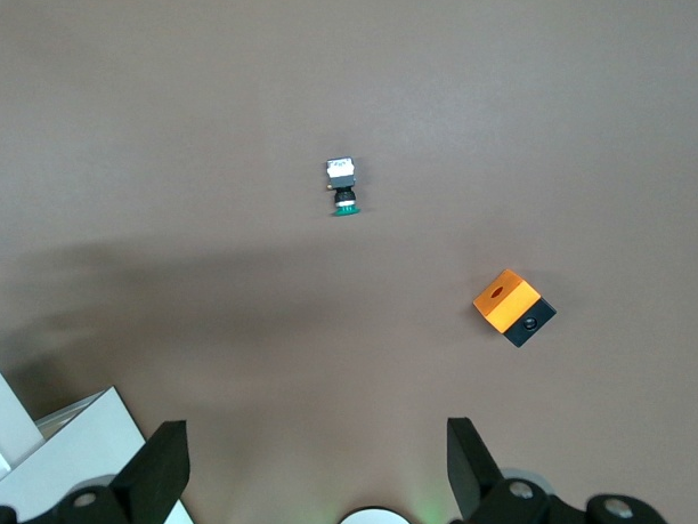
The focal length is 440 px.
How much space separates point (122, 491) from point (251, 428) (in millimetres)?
658

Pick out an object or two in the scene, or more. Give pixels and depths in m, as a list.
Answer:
- orange block (511, 306): 0.587 m
- green-capped button (342, 186): 0.614 m

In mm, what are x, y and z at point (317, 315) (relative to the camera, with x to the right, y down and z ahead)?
(-49, 83, 680)

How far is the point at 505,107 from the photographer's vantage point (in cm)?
60.8

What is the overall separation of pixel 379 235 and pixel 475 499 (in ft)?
1.78

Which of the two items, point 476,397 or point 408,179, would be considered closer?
point 408,179

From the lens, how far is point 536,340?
67.6cm

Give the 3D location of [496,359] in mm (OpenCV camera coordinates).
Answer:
(229, 151, 684)

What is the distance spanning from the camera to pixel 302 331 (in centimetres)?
68.6

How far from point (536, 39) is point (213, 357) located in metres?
0.66

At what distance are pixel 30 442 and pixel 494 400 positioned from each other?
640 mm

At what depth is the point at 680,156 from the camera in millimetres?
612

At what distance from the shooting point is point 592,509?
96 mm

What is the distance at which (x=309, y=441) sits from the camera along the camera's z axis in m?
0.73

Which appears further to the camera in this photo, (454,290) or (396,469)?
(396,469)

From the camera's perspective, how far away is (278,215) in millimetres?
651

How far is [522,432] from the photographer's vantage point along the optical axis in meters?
0.71
